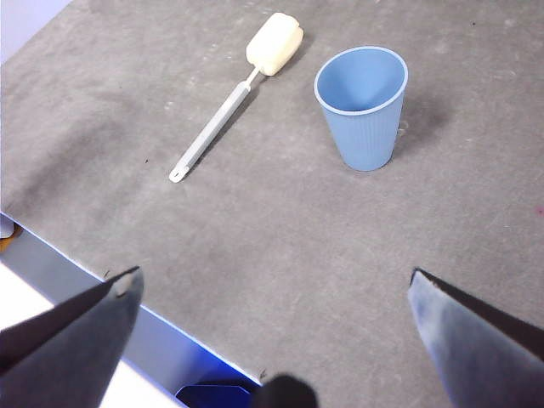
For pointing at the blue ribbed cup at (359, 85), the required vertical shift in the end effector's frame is up.
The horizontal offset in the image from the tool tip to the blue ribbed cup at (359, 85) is 8 cm to the right.
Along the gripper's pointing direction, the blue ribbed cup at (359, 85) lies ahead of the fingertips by 29 cm.
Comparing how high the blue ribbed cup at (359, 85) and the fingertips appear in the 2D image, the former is higher.
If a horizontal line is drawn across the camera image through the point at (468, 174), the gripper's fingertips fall below it.
